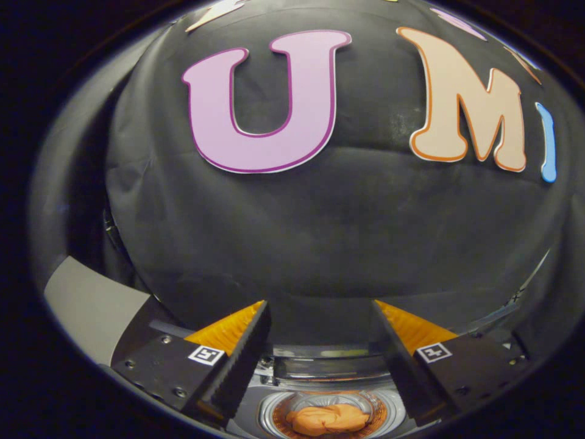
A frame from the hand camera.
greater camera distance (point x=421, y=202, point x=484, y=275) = point x=484, y=275
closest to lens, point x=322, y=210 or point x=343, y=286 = point x=322, y=210
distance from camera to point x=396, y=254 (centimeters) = 33.6
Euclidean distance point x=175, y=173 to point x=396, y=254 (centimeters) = 48.8
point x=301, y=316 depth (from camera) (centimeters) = 47.1
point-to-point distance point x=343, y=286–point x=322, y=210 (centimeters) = 20.7
